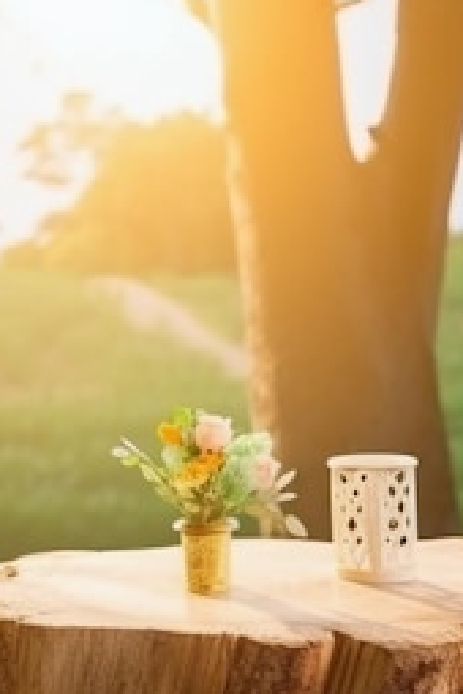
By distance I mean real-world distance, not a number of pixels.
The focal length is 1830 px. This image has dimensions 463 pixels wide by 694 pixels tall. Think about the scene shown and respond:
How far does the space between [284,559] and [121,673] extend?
29.1 inches

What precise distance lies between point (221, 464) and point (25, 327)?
6.09 meters

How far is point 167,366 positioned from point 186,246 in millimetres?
864

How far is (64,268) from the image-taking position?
372 inches

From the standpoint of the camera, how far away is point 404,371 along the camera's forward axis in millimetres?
4850

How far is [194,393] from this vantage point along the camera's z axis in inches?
346

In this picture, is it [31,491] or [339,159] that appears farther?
[31,491]

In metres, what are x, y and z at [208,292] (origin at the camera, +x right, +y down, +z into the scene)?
(-0.12, -0.28, 9.49)

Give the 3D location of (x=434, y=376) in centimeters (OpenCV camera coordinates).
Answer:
(55, 8, 500)

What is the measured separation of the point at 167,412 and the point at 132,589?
561 cm

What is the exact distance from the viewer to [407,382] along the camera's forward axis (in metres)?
4.85

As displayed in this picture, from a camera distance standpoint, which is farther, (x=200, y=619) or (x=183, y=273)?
(x=183, y=273)

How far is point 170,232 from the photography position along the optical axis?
951 cm

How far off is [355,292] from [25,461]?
3633 millimetres

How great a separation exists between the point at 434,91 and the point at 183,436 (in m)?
2.20

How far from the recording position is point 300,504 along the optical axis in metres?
4.73

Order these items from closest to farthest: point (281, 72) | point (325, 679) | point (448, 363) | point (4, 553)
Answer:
1. point (325, 679)
2. point (281, 72)
3. point (4, 553)
4. point (448, 363)

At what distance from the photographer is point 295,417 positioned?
186 inches

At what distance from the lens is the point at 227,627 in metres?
2.72

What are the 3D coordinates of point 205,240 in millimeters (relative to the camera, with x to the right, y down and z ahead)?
(-137, -562, 9677)

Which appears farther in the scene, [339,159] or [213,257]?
[213,257]

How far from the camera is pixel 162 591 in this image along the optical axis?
301 centimetres

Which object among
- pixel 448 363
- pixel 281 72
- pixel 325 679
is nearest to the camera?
pixel 325 679
